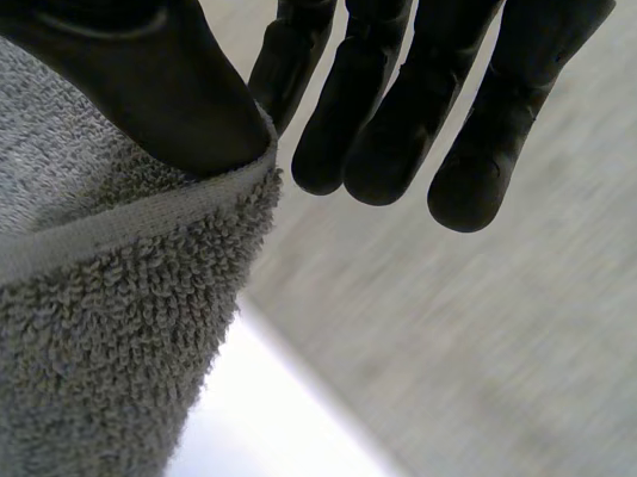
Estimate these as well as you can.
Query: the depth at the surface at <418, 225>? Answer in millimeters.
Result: Depth: 573 mm.
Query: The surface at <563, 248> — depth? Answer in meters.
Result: The camera is 0.51 m from the surface at <563, 248>.
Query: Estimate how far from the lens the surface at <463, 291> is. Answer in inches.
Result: 22 in from the camera.
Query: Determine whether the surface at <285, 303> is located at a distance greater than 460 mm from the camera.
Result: Yes
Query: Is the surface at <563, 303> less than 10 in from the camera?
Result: No
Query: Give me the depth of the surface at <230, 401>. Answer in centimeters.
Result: It's about 51 cm away.
